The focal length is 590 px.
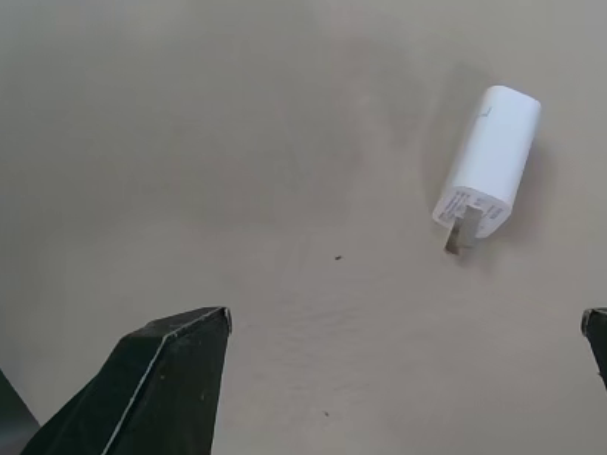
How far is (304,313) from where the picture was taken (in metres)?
0.221

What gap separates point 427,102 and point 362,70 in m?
0.032

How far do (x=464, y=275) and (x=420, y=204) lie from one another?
3.5 centimetres

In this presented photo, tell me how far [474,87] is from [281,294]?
12.9 cm

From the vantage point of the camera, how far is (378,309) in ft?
0.729

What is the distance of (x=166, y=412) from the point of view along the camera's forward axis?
0.072 metres

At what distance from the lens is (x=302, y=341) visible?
0.217 m

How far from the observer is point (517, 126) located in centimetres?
22.3

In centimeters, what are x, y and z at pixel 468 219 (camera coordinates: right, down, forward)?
(6.5, -0.3, 22.6)

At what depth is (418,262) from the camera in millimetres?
230

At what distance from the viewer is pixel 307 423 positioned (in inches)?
7.97

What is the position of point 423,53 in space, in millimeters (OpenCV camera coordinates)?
(55, -79, 266)

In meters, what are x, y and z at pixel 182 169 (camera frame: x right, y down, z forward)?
(-0.047, -0.023, 0.239)

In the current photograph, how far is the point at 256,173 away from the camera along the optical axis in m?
0.241

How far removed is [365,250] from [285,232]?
0.032m

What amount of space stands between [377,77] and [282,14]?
51mm

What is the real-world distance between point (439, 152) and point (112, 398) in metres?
0.205

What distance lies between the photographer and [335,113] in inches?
9.96
